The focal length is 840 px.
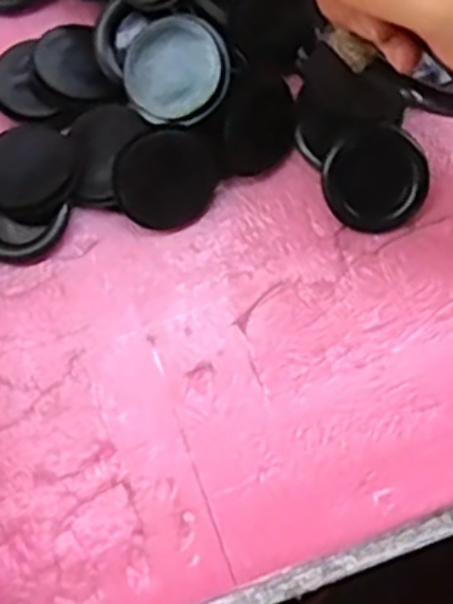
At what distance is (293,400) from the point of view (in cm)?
32.4

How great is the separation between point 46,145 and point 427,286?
0.163 meters

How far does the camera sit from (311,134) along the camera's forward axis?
0.341 m

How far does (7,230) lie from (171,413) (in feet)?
0.320

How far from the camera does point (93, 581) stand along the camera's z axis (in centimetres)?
31.0

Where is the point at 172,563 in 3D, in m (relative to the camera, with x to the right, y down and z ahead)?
(-0.020, 0.094, 0.313)

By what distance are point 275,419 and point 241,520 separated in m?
0.038

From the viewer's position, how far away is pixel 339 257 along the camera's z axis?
13.23 inches

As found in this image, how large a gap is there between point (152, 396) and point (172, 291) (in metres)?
0.041

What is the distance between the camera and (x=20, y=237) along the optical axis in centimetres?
33.2

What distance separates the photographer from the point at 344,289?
0.333 meters

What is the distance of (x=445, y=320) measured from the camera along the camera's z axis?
330mm

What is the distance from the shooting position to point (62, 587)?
12.17 inches

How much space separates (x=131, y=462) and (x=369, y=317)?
0.106 m

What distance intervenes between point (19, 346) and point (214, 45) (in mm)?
138

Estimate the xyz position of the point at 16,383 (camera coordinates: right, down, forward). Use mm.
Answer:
(-81, 31, 324)

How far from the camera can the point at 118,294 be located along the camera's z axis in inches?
13.07

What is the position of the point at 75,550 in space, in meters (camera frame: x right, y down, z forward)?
(-0.055, 0.090, 0.312)
